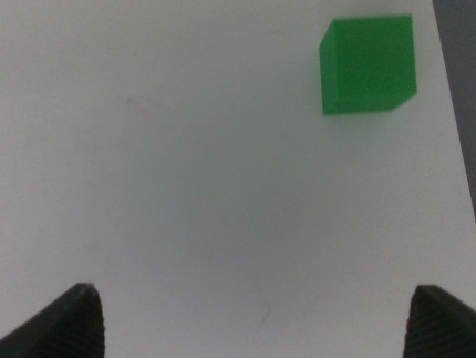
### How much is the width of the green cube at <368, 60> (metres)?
0.061

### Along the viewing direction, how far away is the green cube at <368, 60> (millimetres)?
305

